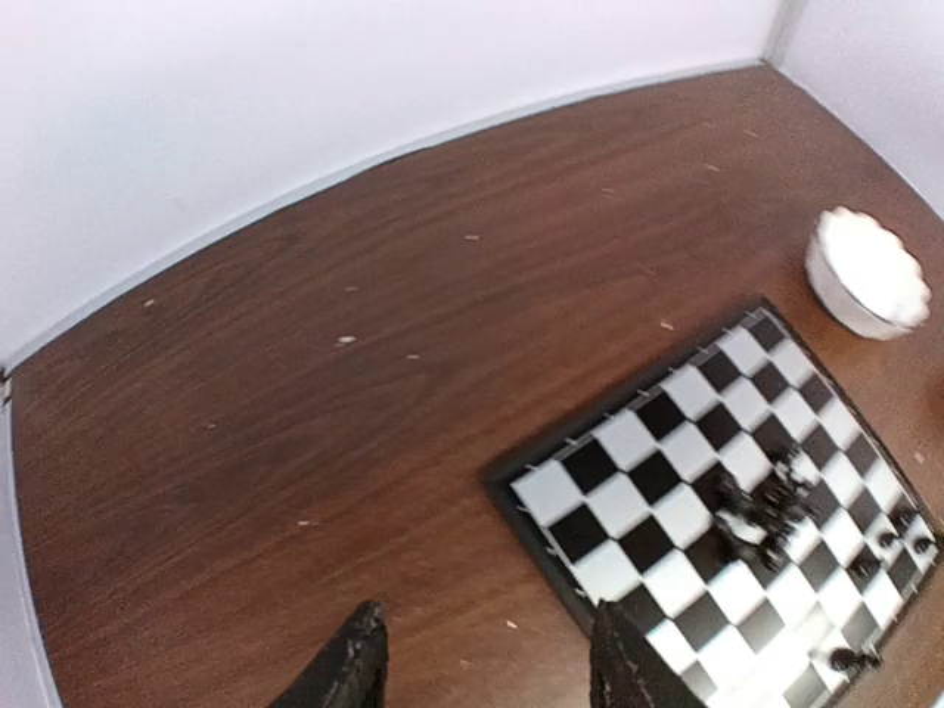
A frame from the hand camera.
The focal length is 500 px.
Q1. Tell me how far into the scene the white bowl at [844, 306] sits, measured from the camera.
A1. Approximately 360 millimeters.

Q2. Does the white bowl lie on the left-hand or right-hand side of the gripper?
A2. Right.

